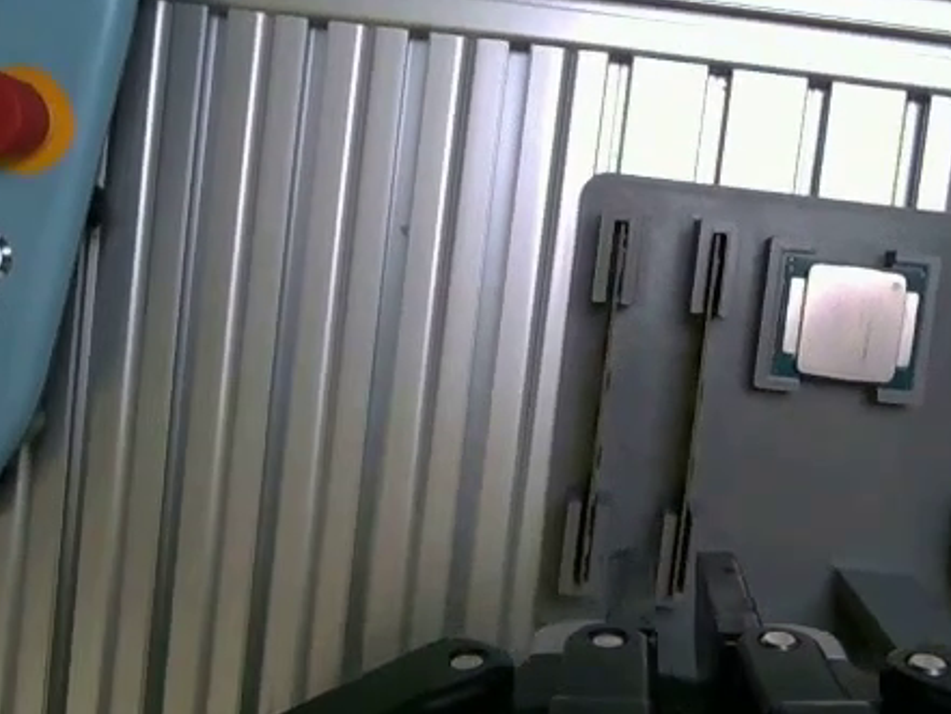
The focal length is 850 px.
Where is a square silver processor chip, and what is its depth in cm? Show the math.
Pixel: (855, 305)
Endpoints: (846, 381), (858, 267)
Size in pixels = √((858 - 846)² + (381 - 267)²) = 115 px
Physical size ≈ 4.3 cm
Depth = focal length · physical size / size in pixels = 850 · 4.3 / 115 = 31.8 cm
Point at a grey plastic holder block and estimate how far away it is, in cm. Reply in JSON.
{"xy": [807, 482], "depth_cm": 33.5}
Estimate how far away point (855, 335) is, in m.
0.32
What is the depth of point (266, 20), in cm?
33.5
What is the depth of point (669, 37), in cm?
33.4
